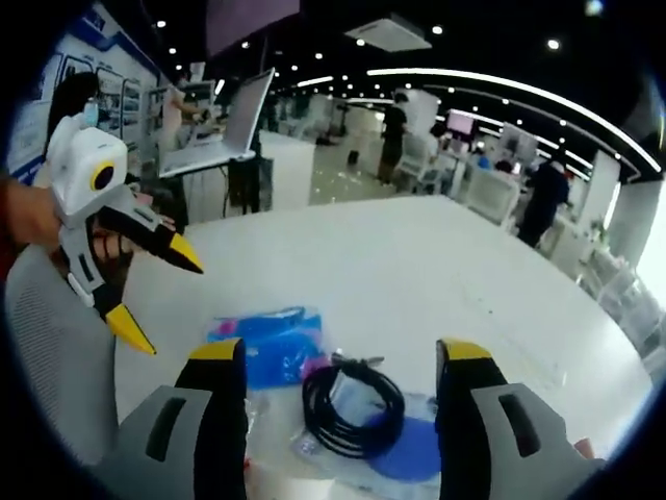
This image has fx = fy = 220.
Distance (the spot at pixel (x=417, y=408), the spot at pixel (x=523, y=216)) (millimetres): 2571
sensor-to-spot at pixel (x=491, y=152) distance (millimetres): 2457
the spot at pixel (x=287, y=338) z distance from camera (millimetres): 223
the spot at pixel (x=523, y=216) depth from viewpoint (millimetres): 1772
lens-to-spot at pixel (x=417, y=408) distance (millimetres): 183
